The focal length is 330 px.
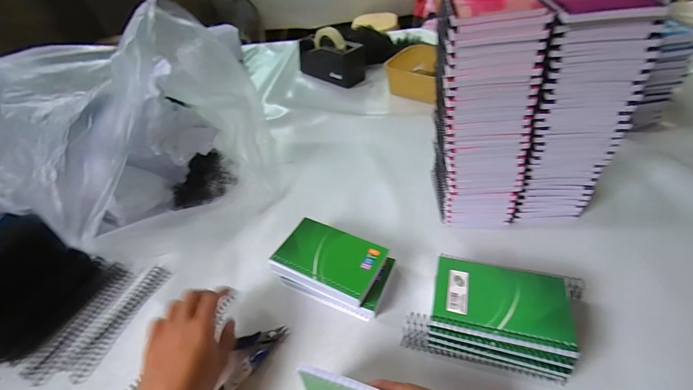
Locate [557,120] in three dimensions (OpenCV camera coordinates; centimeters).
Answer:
(23.9, -8.4, 37.4)

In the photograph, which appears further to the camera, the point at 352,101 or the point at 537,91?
the point at 352,101

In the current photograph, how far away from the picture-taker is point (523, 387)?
32.8cm

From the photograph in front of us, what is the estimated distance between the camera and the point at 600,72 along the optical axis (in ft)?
1.094

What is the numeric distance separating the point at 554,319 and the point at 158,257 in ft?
1.668

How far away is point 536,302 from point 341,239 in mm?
226

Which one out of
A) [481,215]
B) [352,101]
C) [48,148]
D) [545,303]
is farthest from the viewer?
[352,101]

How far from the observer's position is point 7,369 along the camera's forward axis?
1.286 ft

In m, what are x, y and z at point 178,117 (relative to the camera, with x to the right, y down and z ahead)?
(-0.284, -0.131, 0.562)

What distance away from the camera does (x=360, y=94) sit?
2.826 ft

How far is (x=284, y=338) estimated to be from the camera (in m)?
0.391

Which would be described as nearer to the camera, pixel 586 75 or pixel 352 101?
pixel 586 75

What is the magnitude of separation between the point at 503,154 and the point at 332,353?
12.14 inches

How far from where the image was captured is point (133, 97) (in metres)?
0.418

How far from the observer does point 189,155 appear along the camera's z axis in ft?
1.955

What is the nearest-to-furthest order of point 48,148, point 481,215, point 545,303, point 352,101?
point 545,303, point 48,148, point 481,215, point 352,101

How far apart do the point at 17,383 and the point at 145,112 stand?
14.78 inches

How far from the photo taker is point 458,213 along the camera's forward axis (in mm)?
469

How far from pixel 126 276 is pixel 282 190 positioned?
0.264 m

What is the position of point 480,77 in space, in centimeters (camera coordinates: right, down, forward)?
(13.9, -12.2, 34.4)

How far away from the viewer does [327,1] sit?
2.053 meters

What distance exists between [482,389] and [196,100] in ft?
1.974

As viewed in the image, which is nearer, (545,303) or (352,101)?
(545,303)
